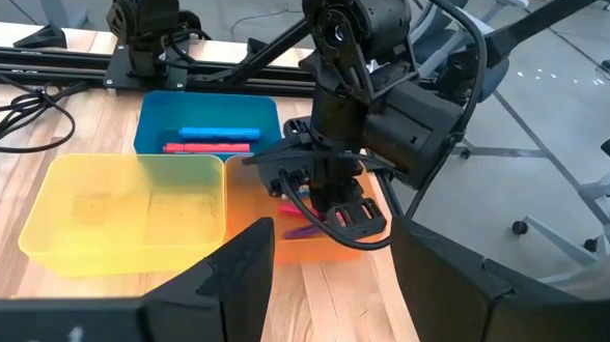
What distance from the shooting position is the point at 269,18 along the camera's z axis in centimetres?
275.3

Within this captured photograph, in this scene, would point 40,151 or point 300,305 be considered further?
point 40,151

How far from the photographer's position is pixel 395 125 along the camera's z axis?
0.269 m

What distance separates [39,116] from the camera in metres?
0.480

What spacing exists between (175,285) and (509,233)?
6.406 feet

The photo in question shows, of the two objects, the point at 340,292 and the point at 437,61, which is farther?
the point at 437,61

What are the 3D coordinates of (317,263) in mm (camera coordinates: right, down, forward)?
(16, 117, 421)

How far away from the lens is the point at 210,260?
0.073m

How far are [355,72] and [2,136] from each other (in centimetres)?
48.0

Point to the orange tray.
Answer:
(329,243)

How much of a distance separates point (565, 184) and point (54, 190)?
251.8cm

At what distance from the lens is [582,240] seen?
5.728 feet

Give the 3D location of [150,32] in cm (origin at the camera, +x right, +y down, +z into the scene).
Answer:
(-23.0, -20.7, 50.1)

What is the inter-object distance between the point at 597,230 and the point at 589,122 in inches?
49.67

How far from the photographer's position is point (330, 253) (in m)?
0.415

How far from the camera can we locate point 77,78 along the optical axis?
0.540m

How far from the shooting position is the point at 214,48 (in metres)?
0.696

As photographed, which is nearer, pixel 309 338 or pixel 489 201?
pixel 309 338
